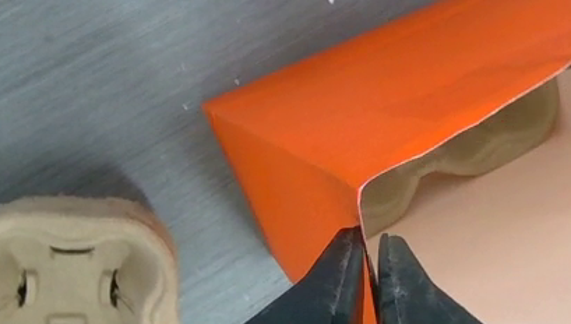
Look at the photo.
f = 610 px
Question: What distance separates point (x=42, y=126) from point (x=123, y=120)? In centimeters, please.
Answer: Around 4.2 centimetres

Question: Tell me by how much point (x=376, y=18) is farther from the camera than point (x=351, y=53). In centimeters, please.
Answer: Around 6.4 centimetres

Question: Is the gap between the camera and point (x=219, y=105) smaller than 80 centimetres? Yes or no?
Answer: Yes

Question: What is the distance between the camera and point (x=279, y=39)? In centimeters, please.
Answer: Around 38.5 centimetres

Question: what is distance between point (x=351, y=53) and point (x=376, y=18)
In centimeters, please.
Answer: Around 7.6 centimetres

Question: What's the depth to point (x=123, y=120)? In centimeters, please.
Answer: Around 37.1 centimetres

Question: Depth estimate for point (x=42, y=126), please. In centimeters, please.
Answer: Around 36.1 centimetres

